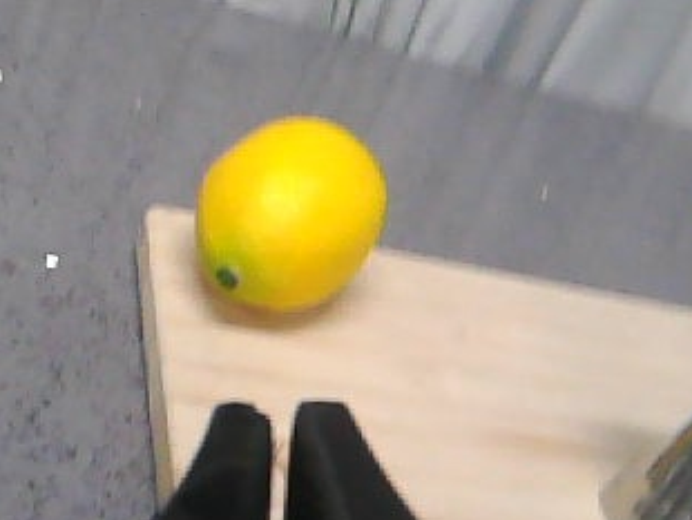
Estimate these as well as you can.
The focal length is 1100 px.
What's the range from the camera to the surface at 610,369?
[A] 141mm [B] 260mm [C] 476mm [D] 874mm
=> C
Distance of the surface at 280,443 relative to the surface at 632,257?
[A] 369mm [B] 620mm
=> A
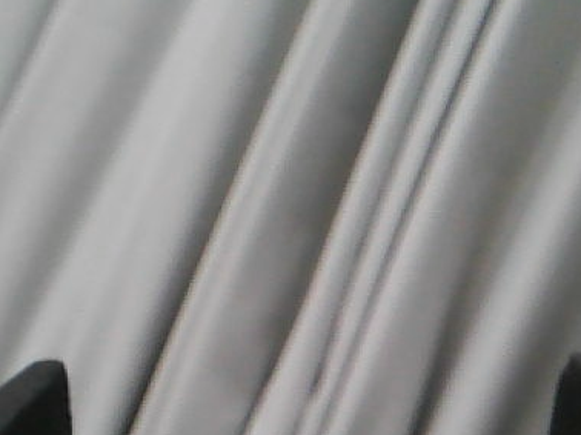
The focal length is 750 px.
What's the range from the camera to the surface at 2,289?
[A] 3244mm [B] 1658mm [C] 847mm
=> C
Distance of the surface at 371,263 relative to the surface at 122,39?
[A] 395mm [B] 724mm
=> A
